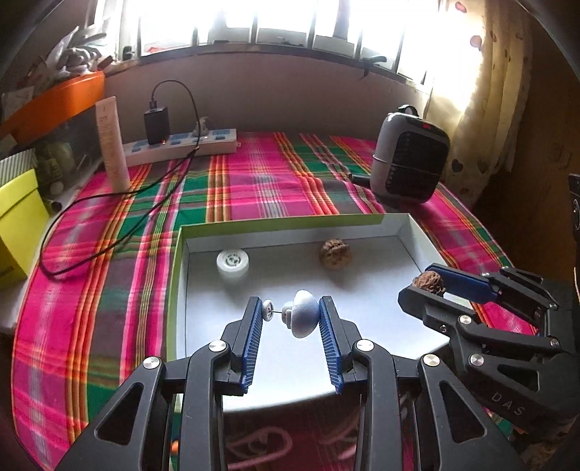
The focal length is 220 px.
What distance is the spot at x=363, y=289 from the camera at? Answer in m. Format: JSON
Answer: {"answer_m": 0.195}
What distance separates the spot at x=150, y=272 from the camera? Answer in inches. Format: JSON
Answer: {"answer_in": 7.1}
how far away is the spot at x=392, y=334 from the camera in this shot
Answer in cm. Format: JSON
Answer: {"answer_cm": 16.5}
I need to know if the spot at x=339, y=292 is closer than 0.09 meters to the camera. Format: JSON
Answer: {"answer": false}
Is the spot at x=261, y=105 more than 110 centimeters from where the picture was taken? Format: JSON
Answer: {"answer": false}
